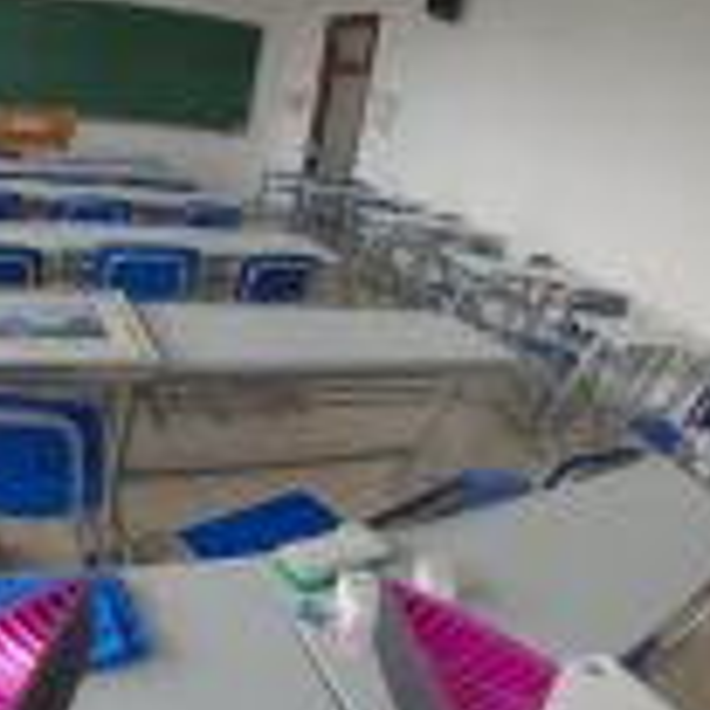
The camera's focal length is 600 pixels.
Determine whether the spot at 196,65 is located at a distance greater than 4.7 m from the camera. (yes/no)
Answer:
yes
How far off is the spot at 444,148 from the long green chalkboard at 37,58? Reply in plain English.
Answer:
My estimate is 4.57 m.
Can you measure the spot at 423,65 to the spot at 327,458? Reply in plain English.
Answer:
They're about 4.70 m apart.
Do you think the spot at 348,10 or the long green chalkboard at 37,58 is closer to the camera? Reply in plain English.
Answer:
The long green chalkboard at 37,58, I think.
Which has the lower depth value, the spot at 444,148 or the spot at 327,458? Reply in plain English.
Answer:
The spot at 327,458 is nearer the lens.
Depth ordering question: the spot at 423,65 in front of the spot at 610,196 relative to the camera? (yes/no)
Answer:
no
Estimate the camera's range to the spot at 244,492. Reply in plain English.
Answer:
Roughly 2.27 m from the viewpoint.
